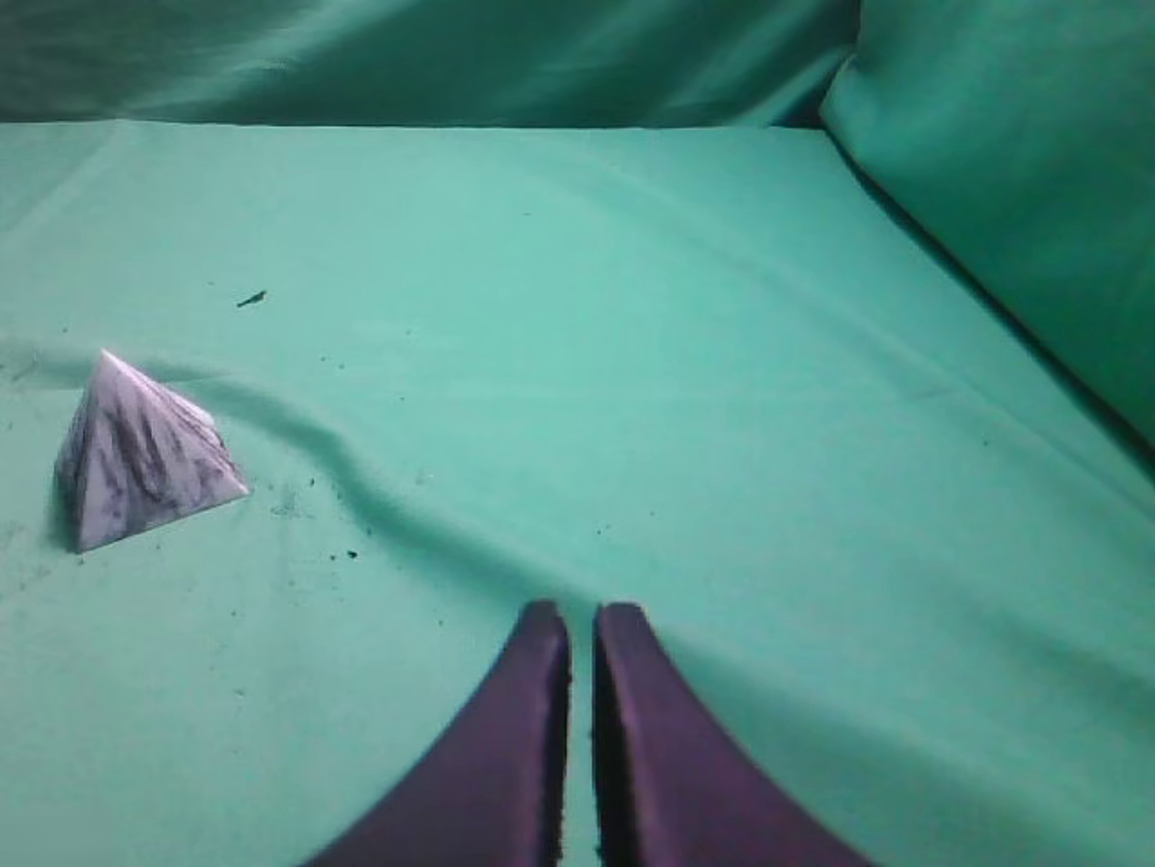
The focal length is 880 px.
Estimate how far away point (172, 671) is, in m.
0.278
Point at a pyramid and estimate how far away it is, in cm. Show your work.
Position in the image: (141, 465)
Opposite edges: (104, 350), (164, 523)
Span in pixels = √((164 − 104)² + (523 − 350)²) = 183 px
True span ≈ 6.6 cm
Distance from the camera = focal length × true span ÷ span in pixels = 880 × 6.6 ÷ 183 = 31.7 cm
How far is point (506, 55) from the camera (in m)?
0.683
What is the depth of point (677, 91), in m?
0.710
